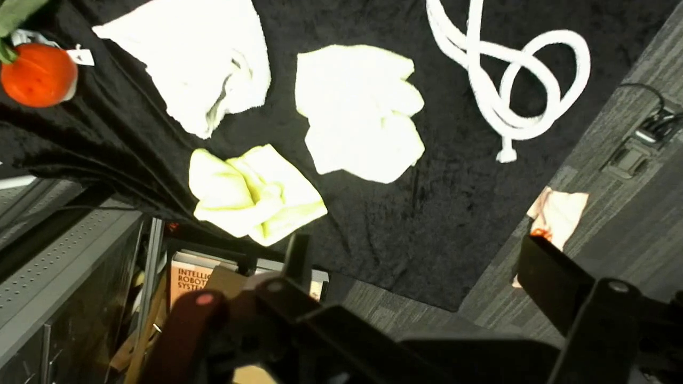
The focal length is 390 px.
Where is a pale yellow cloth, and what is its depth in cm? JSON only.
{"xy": [358, 111], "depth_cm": 47.4}
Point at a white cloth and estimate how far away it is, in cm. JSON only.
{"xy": [202, 59], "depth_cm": 47.9}
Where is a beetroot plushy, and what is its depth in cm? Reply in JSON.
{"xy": [39, 77], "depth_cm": 47.2}
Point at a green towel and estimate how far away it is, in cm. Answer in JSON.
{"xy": [256, 197], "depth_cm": 55.8}
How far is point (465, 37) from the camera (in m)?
0.47
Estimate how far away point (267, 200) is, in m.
0.54
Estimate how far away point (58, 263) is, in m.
1.15
